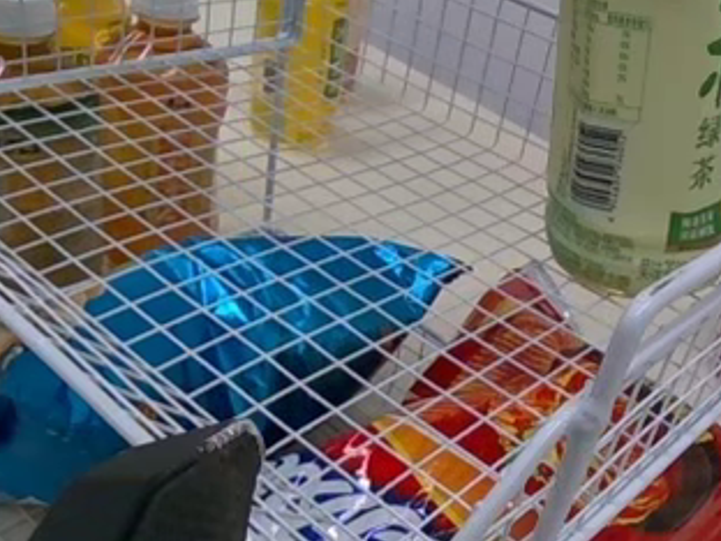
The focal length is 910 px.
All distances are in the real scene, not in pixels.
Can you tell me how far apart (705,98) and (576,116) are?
0.033m

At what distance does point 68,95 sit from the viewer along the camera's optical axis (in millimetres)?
361

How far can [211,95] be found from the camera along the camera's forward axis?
0.421m

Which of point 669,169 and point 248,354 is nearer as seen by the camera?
point 669,169

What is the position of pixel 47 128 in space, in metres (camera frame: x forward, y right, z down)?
(0.382, -0.120, -0.054)

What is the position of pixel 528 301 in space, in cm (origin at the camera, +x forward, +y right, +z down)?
(34.2, 6.4, 1.2)

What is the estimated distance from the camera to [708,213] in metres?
0.233

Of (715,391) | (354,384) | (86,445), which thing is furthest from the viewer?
(354,384)

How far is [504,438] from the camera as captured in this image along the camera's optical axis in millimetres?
277

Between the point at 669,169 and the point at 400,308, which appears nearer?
the point at 669,169

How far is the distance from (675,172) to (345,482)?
0.127 m

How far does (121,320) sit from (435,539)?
0.122m

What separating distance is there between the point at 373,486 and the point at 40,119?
199mm

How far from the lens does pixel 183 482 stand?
81 millimetres

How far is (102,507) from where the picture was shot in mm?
75

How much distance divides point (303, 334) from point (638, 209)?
0.128 m

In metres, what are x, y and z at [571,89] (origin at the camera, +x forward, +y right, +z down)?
(0.229, 0.054, -0.046)

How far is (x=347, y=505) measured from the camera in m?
0.257

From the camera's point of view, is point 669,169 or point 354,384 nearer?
point 669,169

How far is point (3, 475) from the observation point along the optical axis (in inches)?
12.20

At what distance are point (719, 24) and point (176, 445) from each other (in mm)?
170

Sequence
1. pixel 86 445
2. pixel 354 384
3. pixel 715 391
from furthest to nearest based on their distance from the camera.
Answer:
pixel 354 384 > pixel 86 445 > pixel 715 391

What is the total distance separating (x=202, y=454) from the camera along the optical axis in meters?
0.087
